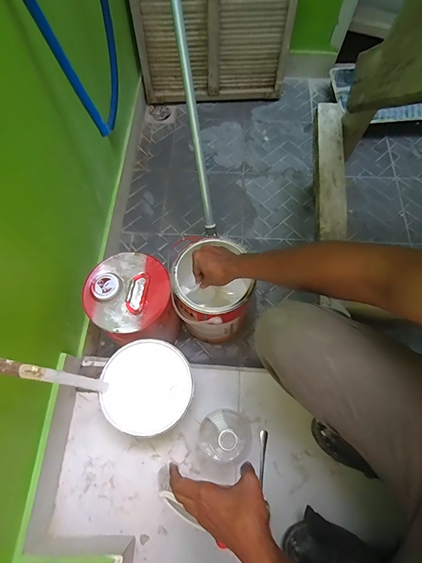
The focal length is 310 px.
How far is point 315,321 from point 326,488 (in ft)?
1.436

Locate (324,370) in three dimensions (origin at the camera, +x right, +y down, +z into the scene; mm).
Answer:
(132, 103, 366)

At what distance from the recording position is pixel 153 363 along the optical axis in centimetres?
58.1

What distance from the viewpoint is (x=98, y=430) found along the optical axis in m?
0.656

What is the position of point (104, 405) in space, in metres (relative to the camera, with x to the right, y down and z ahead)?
(-0.187, 0.218, 0.552)

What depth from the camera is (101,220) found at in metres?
0.801

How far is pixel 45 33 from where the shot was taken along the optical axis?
0.473 m

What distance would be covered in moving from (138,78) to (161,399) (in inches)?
41.72

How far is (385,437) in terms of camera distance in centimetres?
36.9

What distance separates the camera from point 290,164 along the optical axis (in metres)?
1.051

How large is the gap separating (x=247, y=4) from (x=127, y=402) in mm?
1135

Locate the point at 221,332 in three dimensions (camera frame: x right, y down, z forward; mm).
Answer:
(25, 118, 734)

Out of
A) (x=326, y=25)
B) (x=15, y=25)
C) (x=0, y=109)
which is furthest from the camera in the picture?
(x=326, y=25)

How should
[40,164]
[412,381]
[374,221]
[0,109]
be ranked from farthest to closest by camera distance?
[374,221] → [40,164] → [0,109] → [412,381]

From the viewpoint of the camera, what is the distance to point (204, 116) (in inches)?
45.53

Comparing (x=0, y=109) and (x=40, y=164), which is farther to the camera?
(x=40, y=164)

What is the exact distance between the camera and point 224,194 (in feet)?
3.298

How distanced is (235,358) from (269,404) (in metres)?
0.154

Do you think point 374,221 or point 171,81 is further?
point 171,81

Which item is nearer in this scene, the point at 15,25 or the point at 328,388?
the point at 328,388

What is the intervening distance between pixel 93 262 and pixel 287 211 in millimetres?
590

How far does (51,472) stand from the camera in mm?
630

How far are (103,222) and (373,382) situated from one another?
70.0cm
